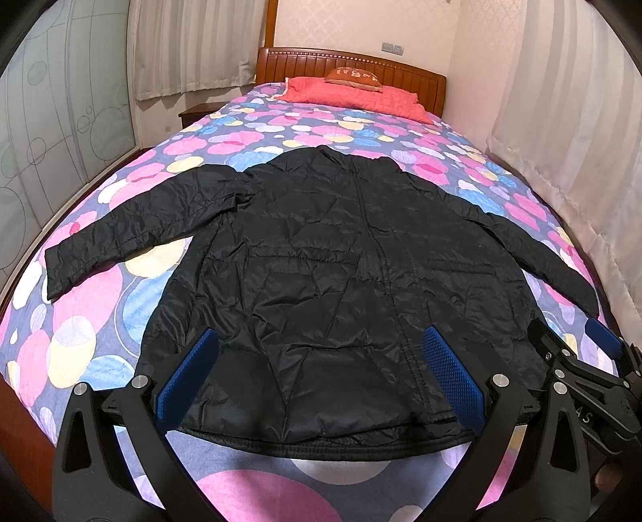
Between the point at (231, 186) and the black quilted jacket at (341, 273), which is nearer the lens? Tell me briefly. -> The black quilted jacket at (341, 273) is in front.
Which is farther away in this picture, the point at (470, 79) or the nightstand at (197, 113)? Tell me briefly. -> The nightstand at (197, 113) is deeper.
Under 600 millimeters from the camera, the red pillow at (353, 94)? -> No
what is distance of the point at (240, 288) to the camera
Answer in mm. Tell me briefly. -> 263 millimeters.
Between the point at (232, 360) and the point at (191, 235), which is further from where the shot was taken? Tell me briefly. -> My answer is the point at (191, 235).
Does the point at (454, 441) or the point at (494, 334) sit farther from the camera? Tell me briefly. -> That's the point at (494, 334).
